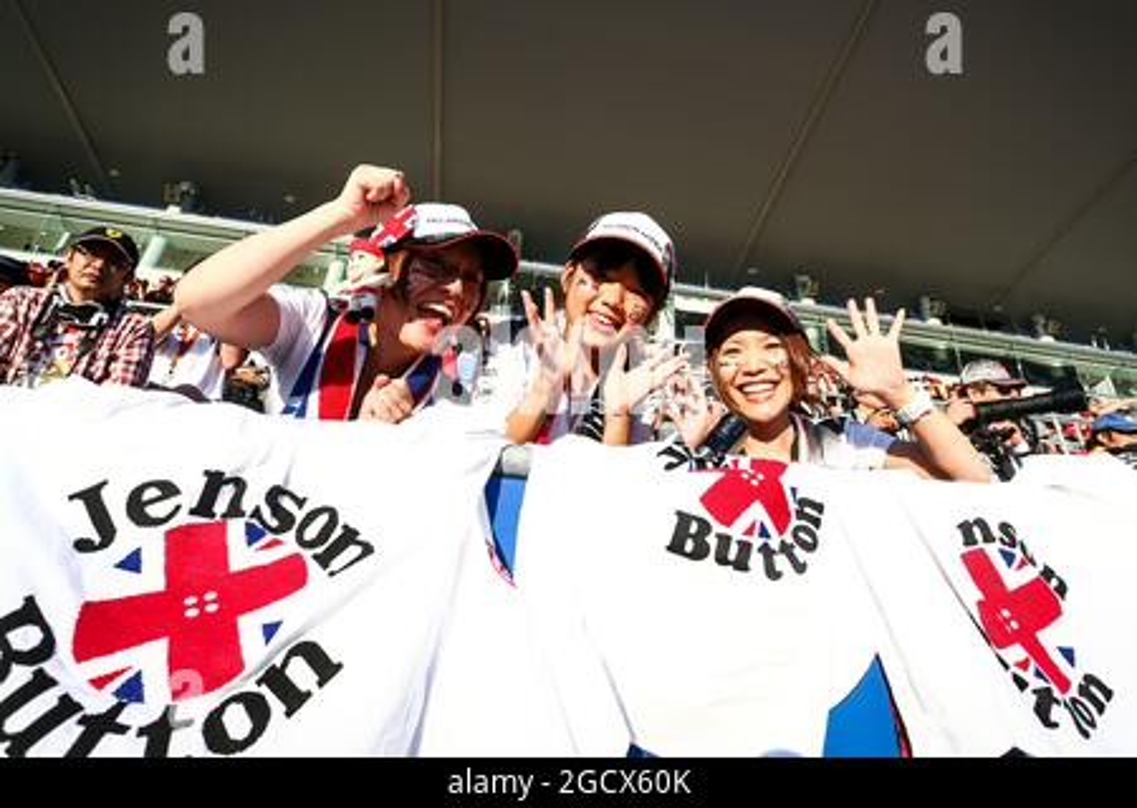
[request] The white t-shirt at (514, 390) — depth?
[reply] 1.156 m
